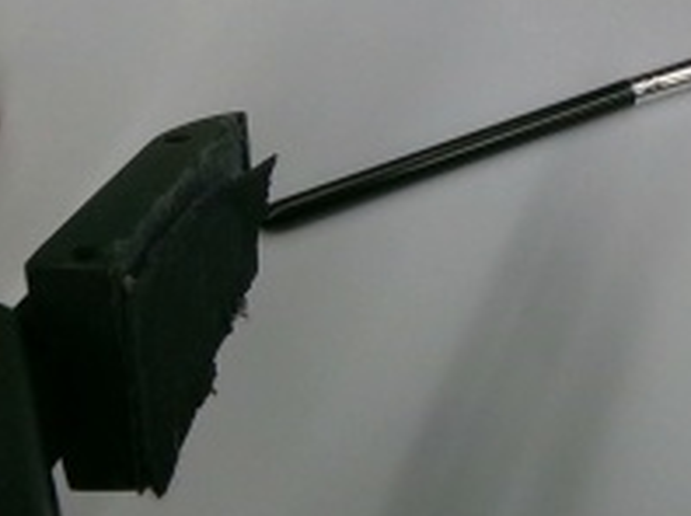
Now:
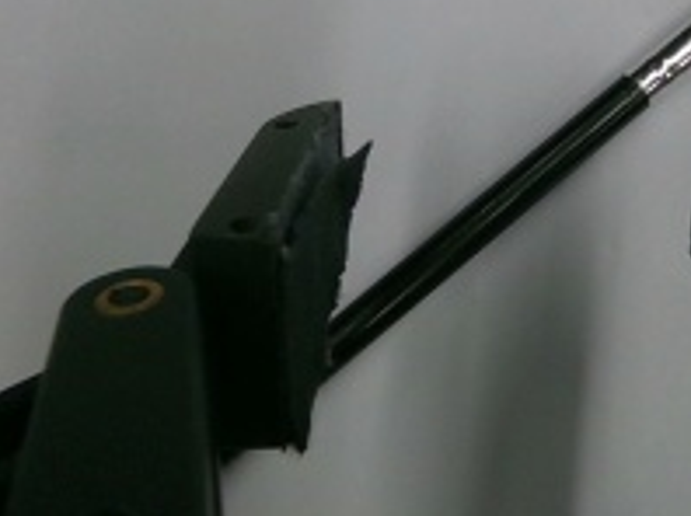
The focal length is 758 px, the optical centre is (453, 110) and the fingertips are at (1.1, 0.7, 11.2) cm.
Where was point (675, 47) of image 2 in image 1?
[668, 70]
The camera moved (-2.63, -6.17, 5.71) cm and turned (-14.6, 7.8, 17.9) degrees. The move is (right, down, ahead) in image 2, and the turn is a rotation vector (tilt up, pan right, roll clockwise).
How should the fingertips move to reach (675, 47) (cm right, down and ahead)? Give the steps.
Match in image 1: (668, 70)
Lens distortion: small
Corrected for the turn = (668, 70) rotated by (14.6, -7.8, -17.9) degrees = (516, -175)
Shift in y = -175 - 47 = -222 px
Pixels from centre = -175 - 110 = -285 px
Depth = (focal length * move down - pixels from centre * move ahead) / shift = (758 * (-6.17) - (-285) * 5.71) / (-222) = (-4676.86 - (-1627.35)) / (-222) = -3049.51 / (-222) = 13.7 cm
Right of the camera = (x - centre x) * depth / focal length = (675 - 453) * 13.7 / 758 = 4.0 cm
Down from the camera = (y - centre y) * depth / focal length = (47 - 110) * 13.7 / 758 = -1.1 cm
From the fingertips = (right, down, depth) - fingertips = (4.0, -1.1, 13.7) - (1.1, 0.7, 11.2) = (2.9, -1.8, 2.5) cm
Between the fingers? no
